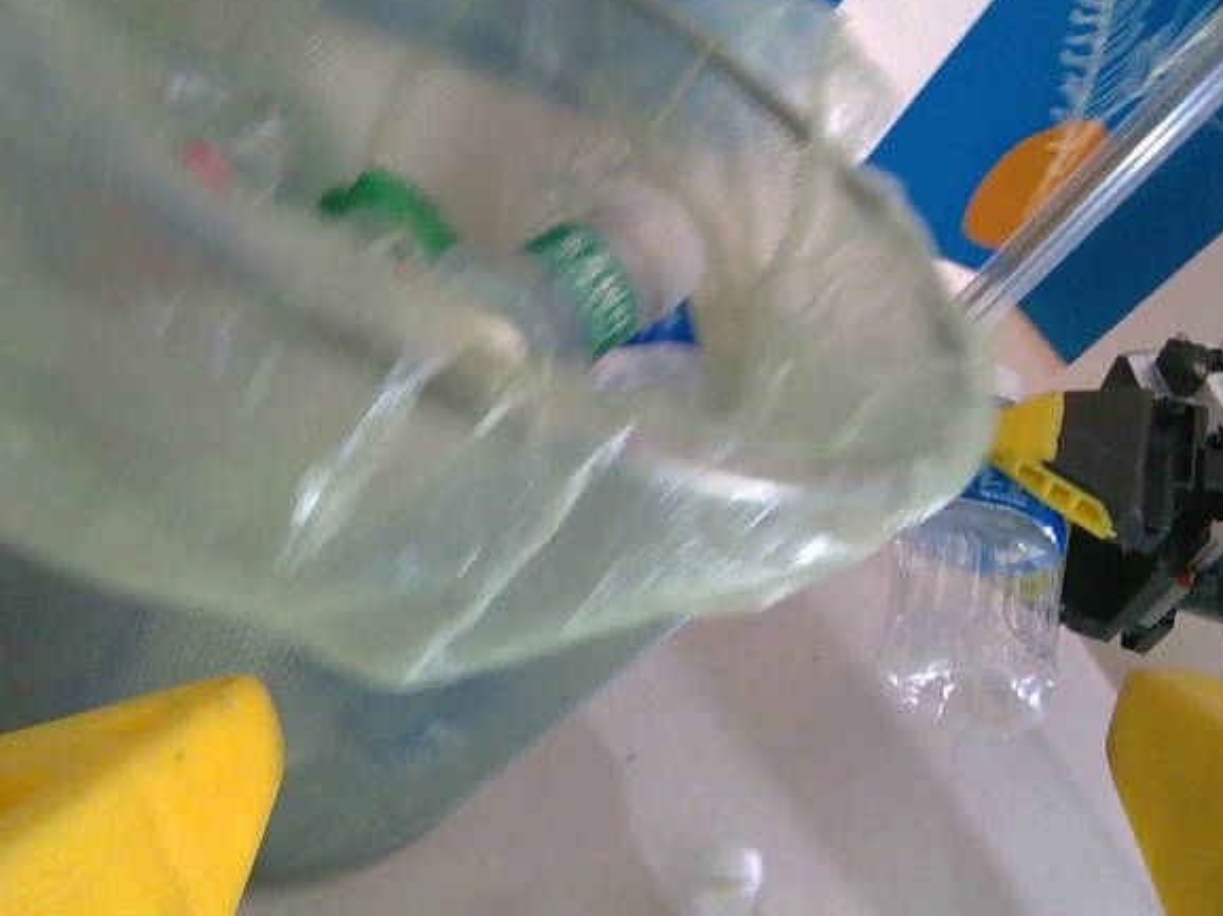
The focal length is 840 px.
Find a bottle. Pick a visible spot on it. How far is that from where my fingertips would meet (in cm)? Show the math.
Where the fingertips would meet: pixel (692, 716), depth ≈ 9.4 cm
Bottle: pixel (970, 639), depth ≈ 31.1 cm
Ahead = object depth − fingertip depth = 31.1 − 9.4 = 21.7 cm
Right of the fingertips ≈ 10.8 cm
Down from the fingertips ≈ 5.2 cm
Straight-line distance = √(ahead² + right² + down²) = √(21.7² + 10.8² + 5.2²) = 24.8 cm
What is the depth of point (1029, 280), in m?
0.910
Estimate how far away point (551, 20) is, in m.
0.307
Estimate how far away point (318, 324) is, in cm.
11.5
